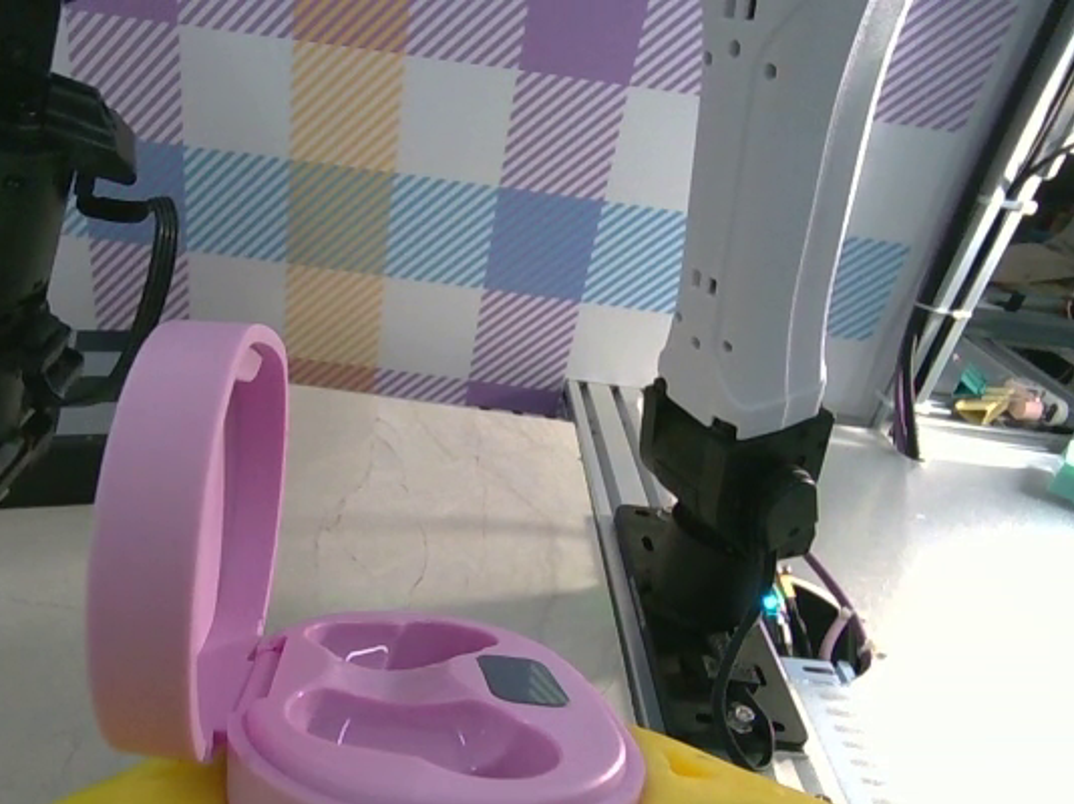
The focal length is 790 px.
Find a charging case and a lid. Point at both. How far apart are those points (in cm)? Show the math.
Charging case: at (435, 782), depth ≈ 6.0 cm
Lid: at (194, 457), depth ≈ 5.8 cm
Offset in the image plane ≈ 3.1 cm
Depth offset = 6.0 − 5.8 = 0.2 cm
Total distance = √(offset in the image plane² + depth offset²) = √(3.1² + 0.2²) = 3.1 cm
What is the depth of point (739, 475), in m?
0.368
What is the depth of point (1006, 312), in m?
1.068
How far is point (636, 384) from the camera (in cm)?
74.1
